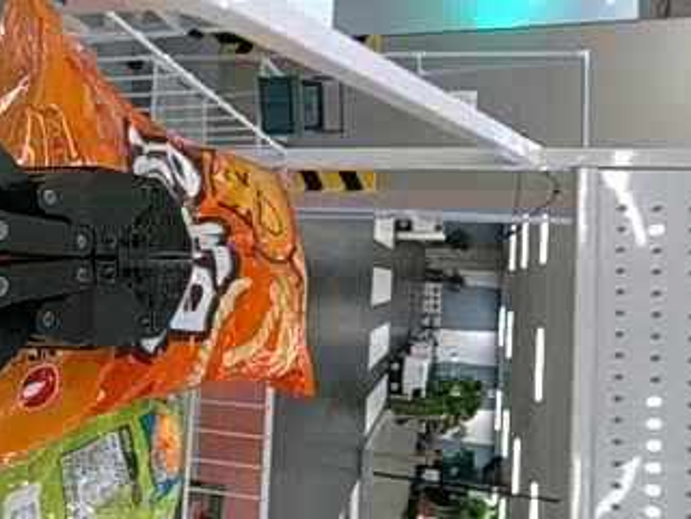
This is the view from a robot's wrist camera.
How far does pixel (467, 178) lie from the point of view of this shot?
It's 199.8 cm away.
How far does pixel (625, 351) lie from the point of view of this shot?
It's 35.2 cm away.
How far does pixel (413, 132) lie from the point of view of this shot?
It's 205.9 cm away.
How far does pixel (417, 156) lie from the point of view of this shot?
It's 39.4 cm away.
How far does pixel (627, 487) lie from the point of view of this shot?
It's 34.5 cm away.
How far does pixel (551, 163) lie from the point of view of this shot?
It's 36.7 cm away.
How far is pixel (603, 111) from me, looking through this camera?
Pixel (603, 111) sits about 188.4 cm away.
